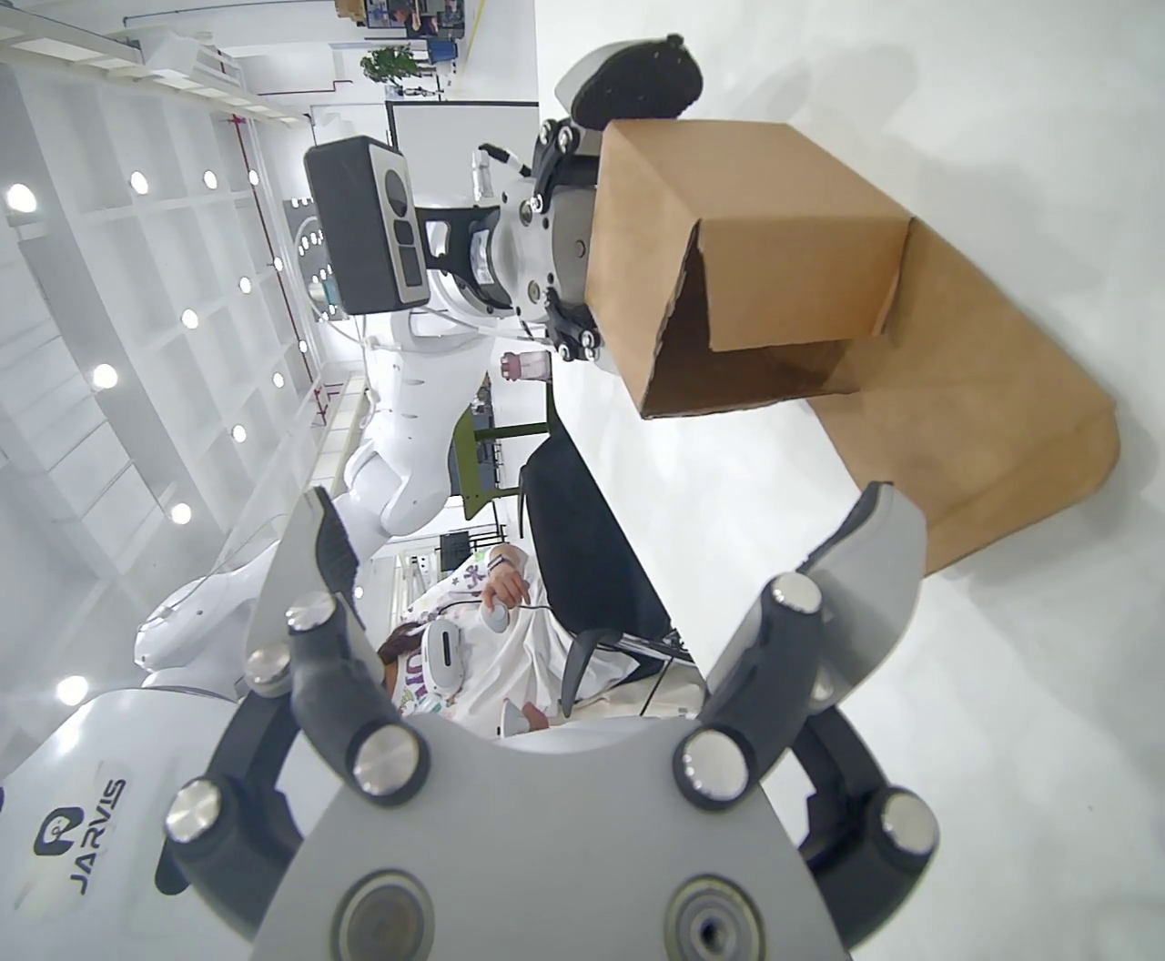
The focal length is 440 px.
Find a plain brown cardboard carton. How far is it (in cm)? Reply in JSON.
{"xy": [725, 235], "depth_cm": 11.6}
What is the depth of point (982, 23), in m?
0.10
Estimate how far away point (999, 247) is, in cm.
10.9
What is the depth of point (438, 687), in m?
0.85
